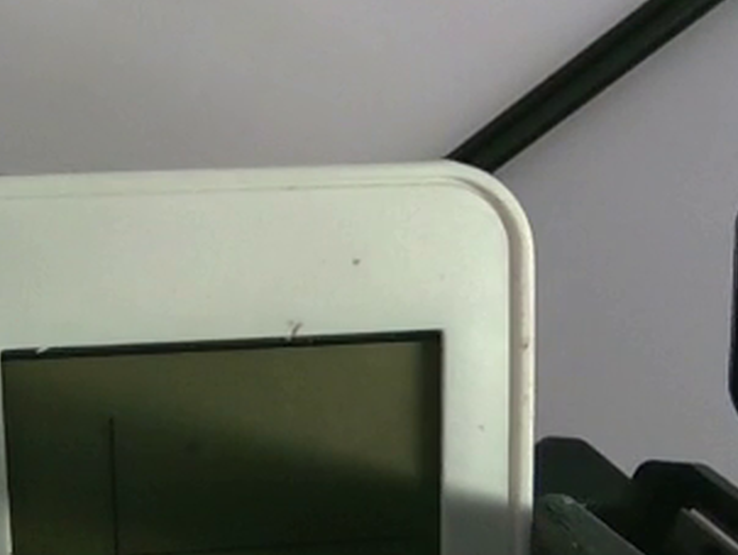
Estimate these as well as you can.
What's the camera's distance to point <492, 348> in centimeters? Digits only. 8.7
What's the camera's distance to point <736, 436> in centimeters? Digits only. 74.6
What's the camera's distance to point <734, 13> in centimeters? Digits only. 79.2
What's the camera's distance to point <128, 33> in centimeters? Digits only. 56.6
